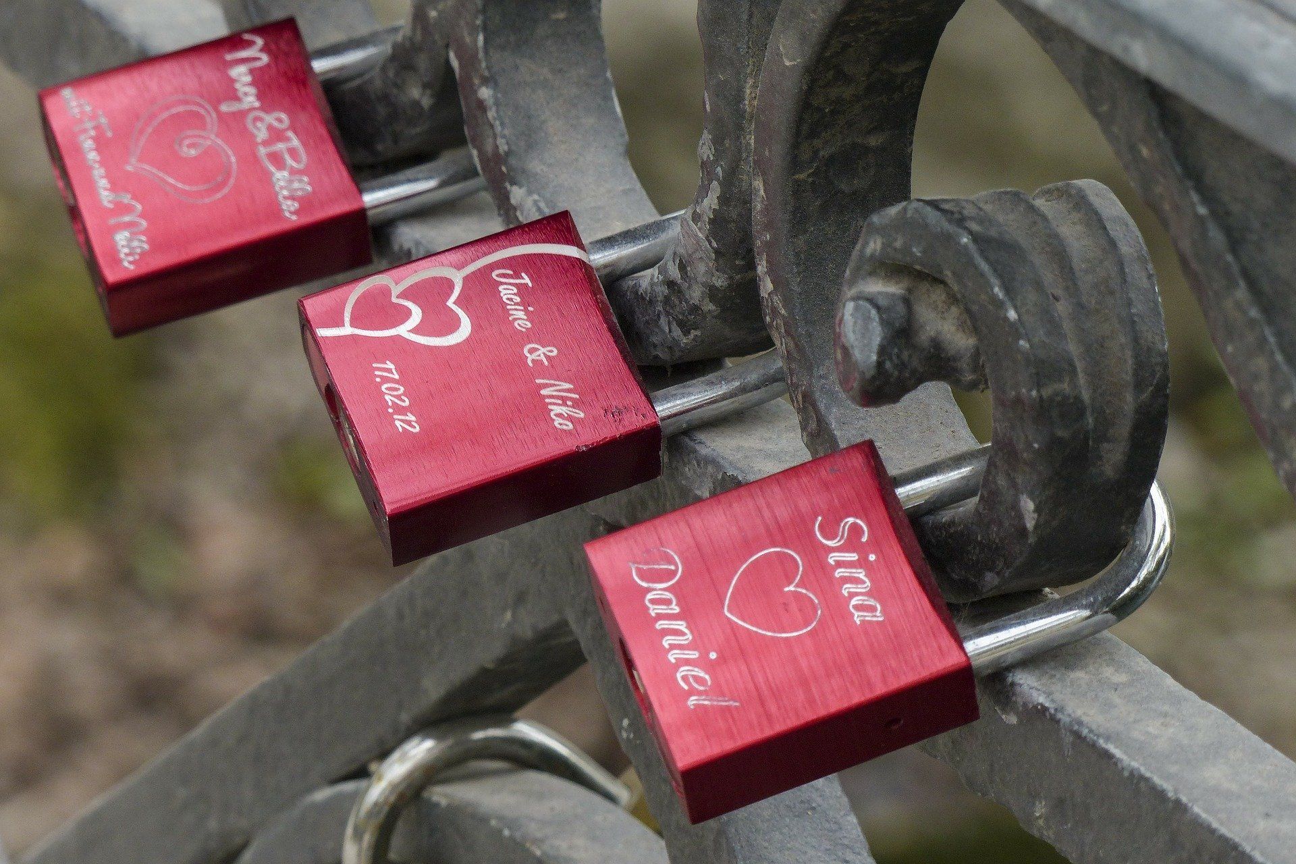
camera to the red padlock @ column 498, row 383 distance pls
(Unit: meters)
0.335 m

Width of the red square padlock @ column 780, row 632 please. (Unit: meters)
0.039 m

For my lab report, what is the width of the red padlock @ column 498, row 383? (Unit: meters)
0.036 m

How far apart are the red padlock @ column 498, row 383 and the red square padlock @ column 780, row 632 in real space, point to point? (Unit: meters)
0.054 m

